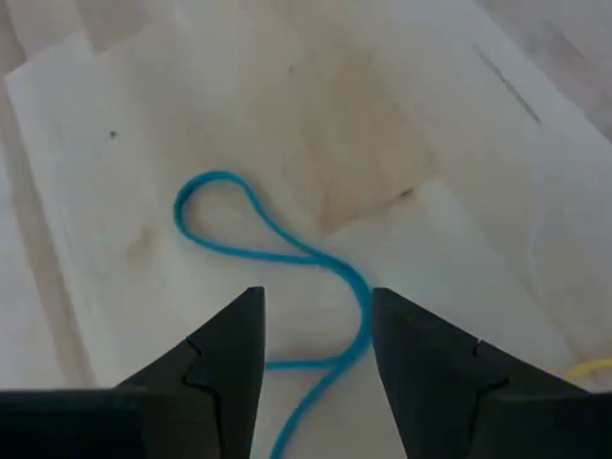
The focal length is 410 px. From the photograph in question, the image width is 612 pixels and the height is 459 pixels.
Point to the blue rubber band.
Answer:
(291, 256)

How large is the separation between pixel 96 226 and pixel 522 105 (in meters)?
0.15

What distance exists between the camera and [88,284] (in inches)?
5.45

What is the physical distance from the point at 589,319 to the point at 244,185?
0.11 m

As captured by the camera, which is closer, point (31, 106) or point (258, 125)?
point (258, 125)

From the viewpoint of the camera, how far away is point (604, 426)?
4.0cm

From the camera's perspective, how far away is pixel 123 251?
14.0cm

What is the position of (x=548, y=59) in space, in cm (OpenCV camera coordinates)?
(7.7, -5.4, 13.5)

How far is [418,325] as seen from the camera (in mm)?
82

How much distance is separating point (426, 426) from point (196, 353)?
4.4 cm

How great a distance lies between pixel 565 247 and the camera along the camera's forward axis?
4.63 inches

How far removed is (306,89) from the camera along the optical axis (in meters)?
0.15

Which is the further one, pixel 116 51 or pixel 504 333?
pixel 116 51

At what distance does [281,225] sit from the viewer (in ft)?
0.44

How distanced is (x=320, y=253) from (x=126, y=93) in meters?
0.10

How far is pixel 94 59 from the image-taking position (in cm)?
16.9

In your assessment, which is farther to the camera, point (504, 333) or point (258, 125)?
point (258, 125)

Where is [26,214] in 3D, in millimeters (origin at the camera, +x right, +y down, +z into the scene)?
(-108, -6, 152)
